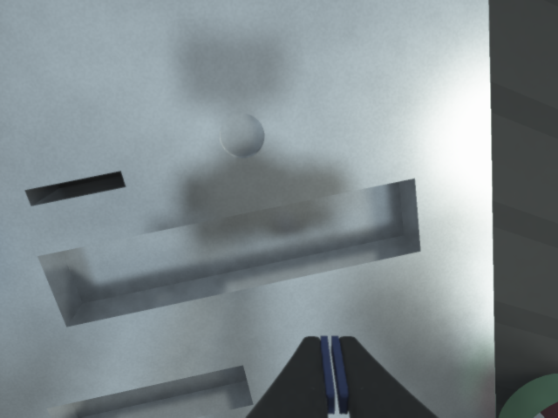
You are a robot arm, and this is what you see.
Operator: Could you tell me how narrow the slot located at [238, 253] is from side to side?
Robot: approximately 2.8 centimetres
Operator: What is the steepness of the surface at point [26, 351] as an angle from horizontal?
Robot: approximately 0 degrees
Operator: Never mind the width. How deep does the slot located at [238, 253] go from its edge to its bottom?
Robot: approximately 1.6 centimetres
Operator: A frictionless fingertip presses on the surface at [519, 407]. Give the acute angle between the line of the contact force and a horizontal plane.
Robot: approximately 0 degrees
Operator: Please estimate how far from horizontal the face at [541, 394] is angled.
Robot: approximately 90 degrees
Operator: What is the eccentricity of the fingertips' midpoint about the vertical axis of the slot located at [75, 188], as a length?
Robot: approximately 8.7 centimetres
